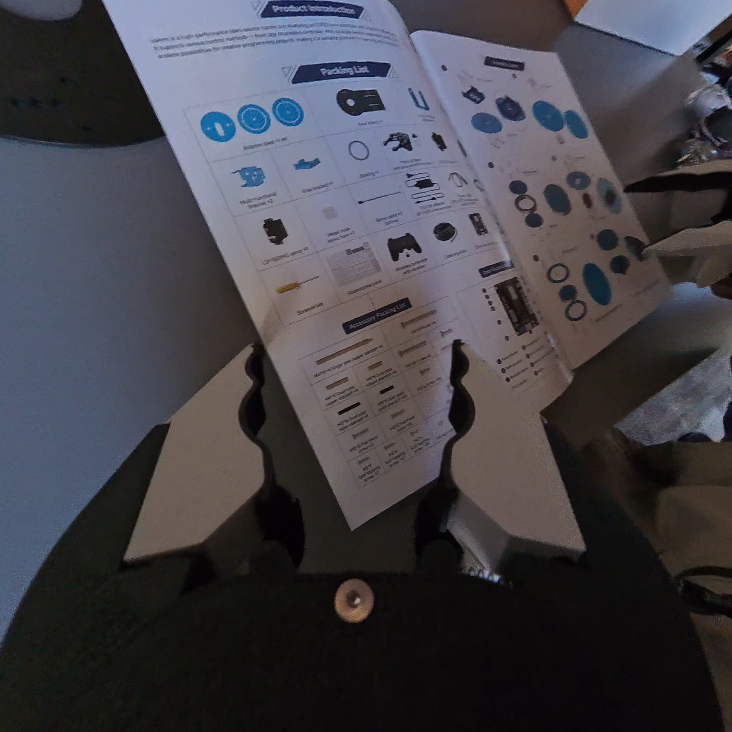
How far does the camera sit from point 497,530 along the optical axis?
63 millimetres

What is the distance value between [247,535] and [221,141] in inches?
7.26

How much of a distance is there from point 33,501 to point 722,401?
3.018 m

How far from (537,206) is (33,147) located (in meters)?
0.315

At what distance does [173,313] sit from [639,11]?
0.654 metres

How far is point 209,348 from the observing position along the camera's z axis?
0.143 meters

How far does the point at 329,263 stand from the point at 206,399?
104mm

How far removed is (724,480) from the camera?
277mm

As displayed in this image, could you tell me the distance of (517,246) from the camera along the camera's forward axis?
0.827 ft

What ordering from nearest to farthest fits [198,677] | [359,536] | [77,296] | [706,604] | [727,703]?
1. [198,677]
2. [77,296]
3. [359,536]
4. [727,703]
5. [706,604]

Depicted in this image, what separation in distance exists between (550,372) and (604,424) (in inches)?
2.82

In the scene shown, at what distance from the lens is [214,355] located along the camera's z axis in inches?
5.65

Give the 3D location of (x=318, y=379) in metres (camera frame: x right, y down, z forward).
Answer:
(-0.024, 0.007, 0.161)

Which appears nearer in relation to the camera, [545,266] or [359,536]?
[359,536]

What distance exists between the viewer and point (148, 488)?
70mm

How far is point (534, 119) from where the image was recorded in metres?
0.310

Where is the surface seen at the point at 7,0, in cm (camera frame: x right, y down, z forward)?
(-15.3, -15.6, 14.1)

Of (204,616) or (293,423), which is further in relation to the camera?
(293,423)

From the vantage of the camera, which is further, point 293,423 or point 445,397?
point 445,397

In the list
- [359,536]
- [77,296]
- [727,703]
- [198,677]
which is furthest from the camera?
[727,703]

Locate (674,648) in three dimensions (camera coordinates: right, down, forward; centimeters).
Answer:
(4.6, 4.2, 4.8)

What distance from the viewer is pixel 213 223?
15.7 cm

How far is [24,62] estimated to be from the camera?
138mm
